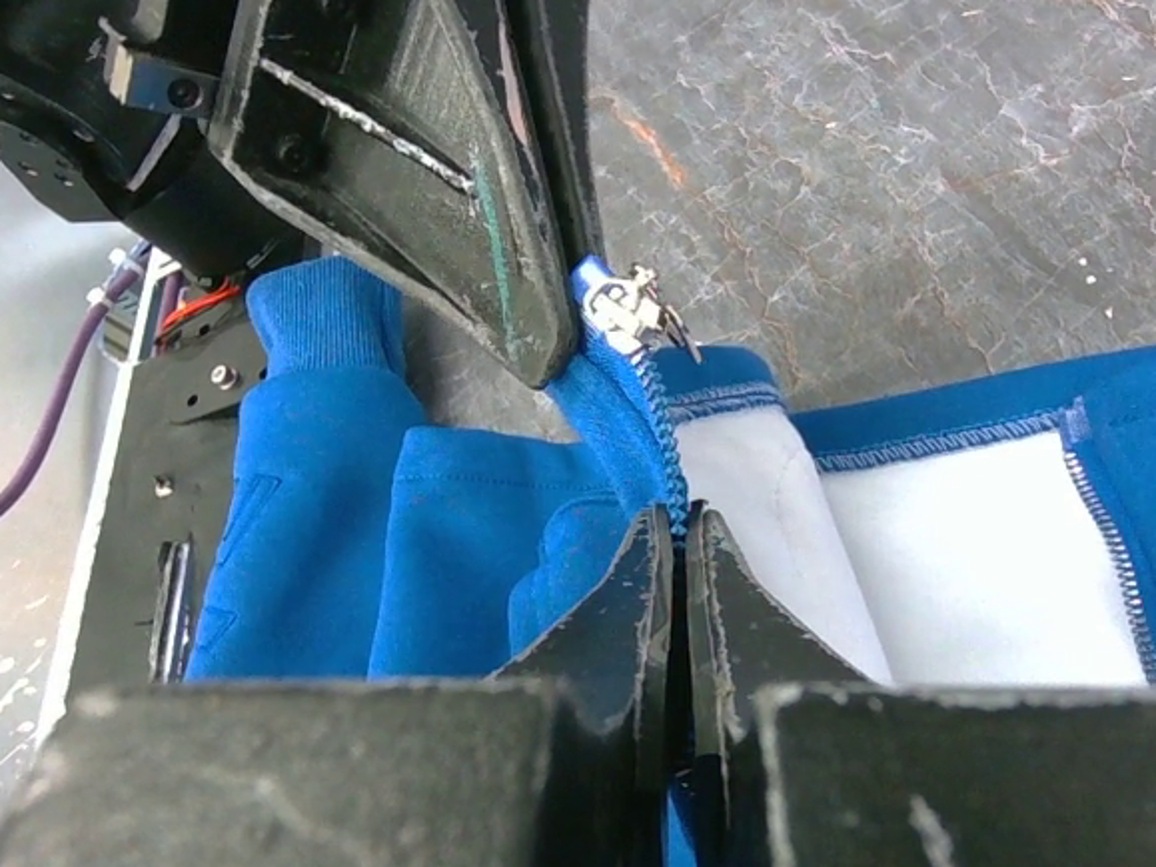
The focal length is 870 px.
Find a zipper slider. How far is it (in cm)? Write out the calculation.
Pixel: (623, 308)
Endpoints: (603, 334), (661, 299)
Apparent size = √((661 - 603)² + (334 - 299)²) = 68 px
Physical size ≈ 1.2 cm
Depth = focal length × physical size / apparent size = 870 × 1.2 / 68 = 15.4 cm
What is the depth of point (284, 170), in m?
0.170
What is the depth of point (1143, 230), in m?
0.274
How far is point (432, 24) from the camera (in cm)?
15.2
